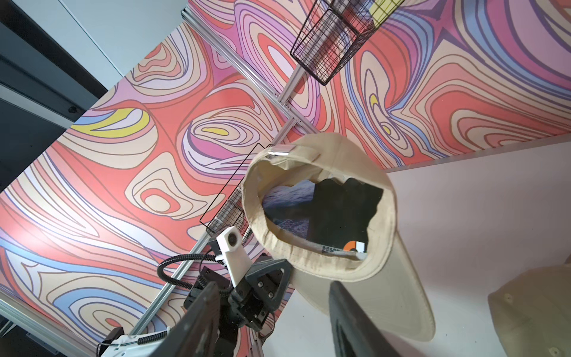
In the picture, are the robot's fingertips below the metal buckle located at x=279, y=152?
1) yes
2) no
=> 1
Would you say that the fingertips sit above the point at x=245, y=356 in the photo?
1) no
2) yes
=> 2
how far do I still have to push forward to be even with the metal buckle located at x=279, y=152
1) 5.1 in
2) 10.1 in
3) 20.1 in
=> 1
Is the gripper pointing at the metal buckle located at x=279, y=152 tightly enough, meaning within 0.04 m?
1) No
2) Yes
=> 2
